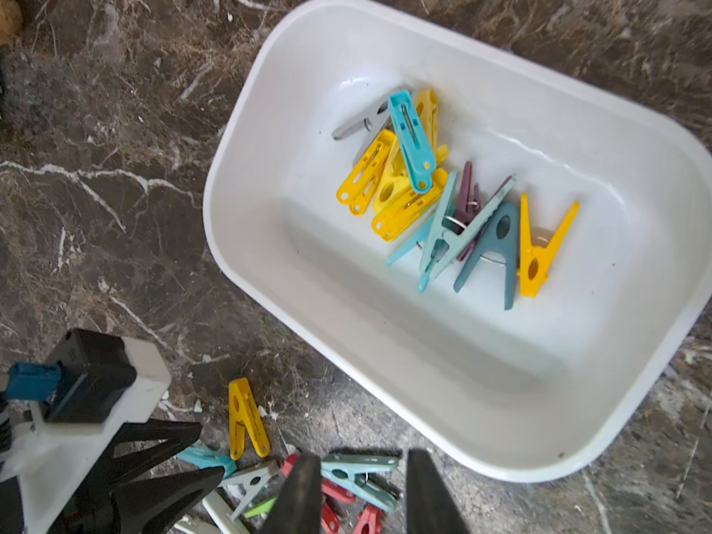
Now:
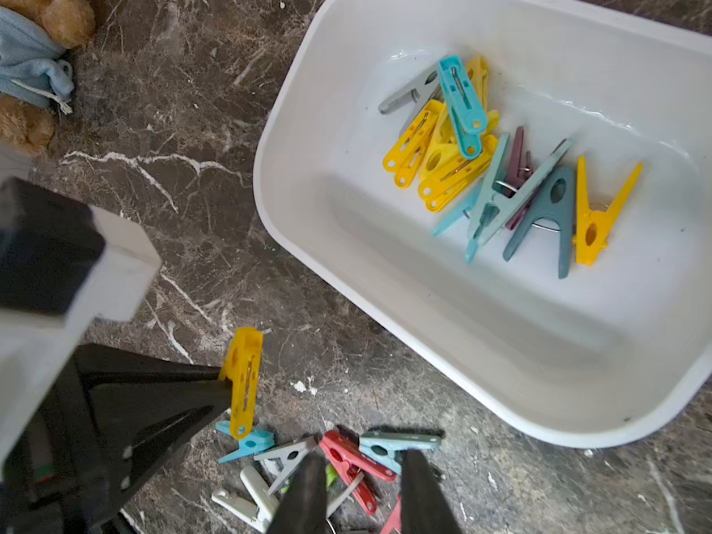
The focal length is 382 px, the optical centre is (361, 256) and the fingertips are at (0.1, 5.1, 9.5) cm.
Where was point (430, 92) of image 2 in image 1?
[382, 122]
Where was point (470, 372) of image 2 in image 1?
[416, 406]
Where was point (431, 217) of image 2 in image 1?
[385, 247]
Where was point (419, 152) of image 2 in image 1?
[372, 181]
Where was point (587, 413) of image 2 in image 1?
[526, 445]
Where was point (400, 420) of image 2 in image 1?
[359, 442]
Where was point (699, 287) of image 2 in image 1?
[627, 323]
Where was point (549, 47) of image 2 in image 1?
[493, 91]
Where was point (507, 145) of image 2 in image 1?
[456, 181]
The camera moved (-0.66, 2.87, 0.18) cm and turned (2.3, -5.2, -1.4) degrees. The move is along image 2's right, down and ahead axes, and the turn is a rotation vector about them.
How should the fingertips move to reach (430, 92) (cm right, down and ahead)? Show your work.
Match in image 1: (382, 122)
Lens distortion: small
Without the rotation = (382, 122) rotated by (-2.3, 5.2, 1.4) degrees = (420, 139)
Parallax in y = 139 - 92 = 47 px
Pixels from centre = 139 - 256 = -117 px
Depth = (focal length * move down - pixels from centre * move ahead) / parallax = (382 * 2.87 - (-117) * 0.18) / 47 = (1096.34 - (-21.06)) / 47 = 1117.4 / 47 = 23.8 cm
Right of the camera: about 4.3 cm
Down from the camera: about -9.5 cm
Offset = (right, down, depth) - fingertips = (4.3, -9.5, 23.8) - (0.1, 5.1, 9.5) = (4.2, -14.6, 14.3) cm
Would the fingertips close on that exact spot? no
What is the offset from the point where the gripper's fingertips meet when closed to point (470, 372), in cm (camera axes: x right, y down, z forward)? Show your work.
Match in image 1: (416, 406)
Lens distortion: small
Without the rotation = (416, 406) rotated by (-2.3, 5.2, 1.4) degrees = (449, 429)
Parallax in y = 429 - 372 = 57 px
Pixels from centre = 429 - 256 = 173 px
Depth = (focal length * move down - pixels from centre * move ahead) / parallax = (382 * 2.87 - 173 * 0.18) / 57 = (1096.34 - 31.14) / 57 = 1065.2 / 57 = 18.7 cm
Right of the camera: about 5.4 cm
Down from the camera: about 5.4 cm
Offset = (right, down, depth) - fingertips = (5.4, 5.4, 18.7) - (0.1, 5.1, 9.5) = (5.3, 0.3, 9.2) cm
Would the fingertips close on that exact spot? no
